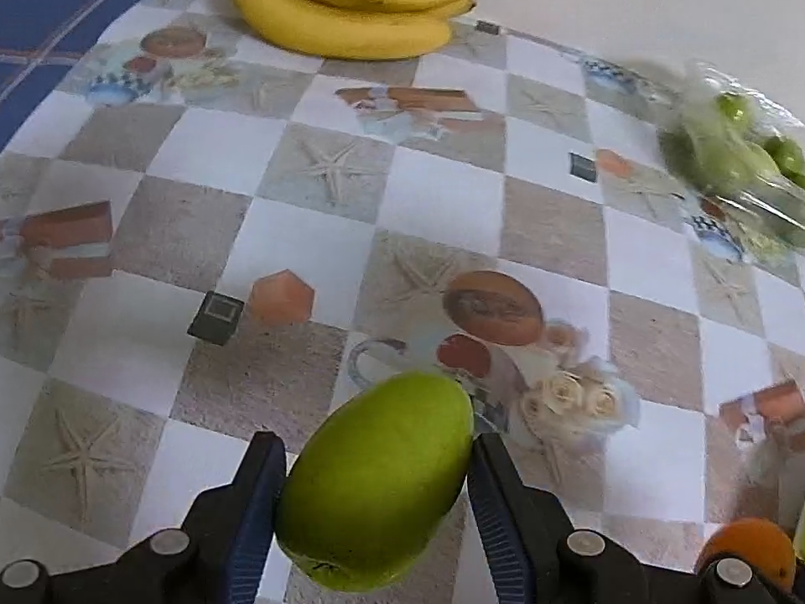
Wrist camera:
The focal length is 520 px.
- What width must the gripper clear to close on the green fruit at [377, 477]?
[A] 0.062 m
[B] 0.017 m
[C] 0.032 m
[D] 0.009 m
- C
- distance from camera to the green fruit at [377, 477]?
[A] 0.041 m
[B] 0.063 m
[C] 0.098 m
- C
